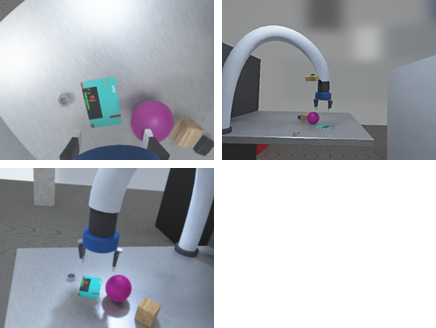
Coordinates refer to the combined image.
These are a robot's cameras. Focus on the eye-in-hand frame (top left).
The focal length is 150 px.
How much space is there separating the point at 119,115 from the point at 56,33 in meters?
0.167

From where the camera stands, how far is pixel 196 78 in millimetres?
235

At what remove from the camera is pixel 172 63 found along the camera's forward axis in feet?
0.743

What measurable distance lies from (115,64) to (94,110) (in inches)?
3.31

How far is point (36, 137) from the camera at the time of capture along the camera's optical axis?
25.9 cm

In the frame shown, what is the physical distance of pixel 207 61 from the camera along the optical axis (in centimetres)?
22.7

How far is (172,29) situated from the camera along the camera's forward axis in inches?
8.31

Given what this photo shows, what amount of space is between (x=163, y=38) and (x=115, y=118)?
0.498 ft

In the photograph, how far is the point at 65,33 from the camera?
0.209 metres

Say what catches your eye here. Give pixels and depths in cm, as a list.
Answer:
- nut [62,102]: 23.3 cm
- charger [203,145]: 25.5 cm
- block [186,132]: 21.8 cm
- card [102,102]: 24.0 cm
- ball [152,120]: 18.7 cm

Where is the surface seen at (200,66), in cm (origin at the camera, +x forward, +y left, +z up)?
(22.9, -16.4, 2.3)

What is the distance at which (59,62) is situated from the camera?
221 millimetres

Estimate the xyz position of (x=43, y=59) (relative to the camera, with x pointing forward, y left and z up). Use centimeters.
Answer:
(21.9, 9.8, 3.2)

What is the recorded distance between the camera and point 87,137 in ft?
0.853
